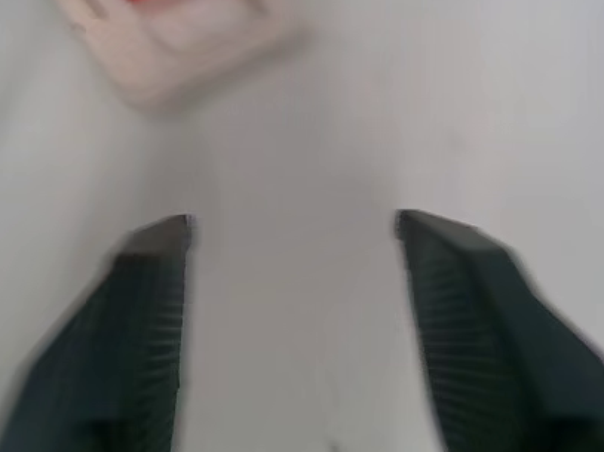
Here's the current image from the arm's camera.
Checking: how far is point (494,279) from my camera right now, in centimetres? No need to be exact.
7 centimetres
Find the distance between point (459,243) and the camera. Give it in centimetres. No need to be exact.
8 centimetres
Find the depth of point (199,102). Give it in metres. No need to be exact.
0.16 metres
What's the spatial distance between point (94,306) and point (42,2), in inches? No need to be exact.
6 inches
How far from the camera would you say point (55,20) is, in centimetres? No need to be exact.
17 centimetres
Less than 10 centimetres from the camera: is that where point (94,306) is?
yes
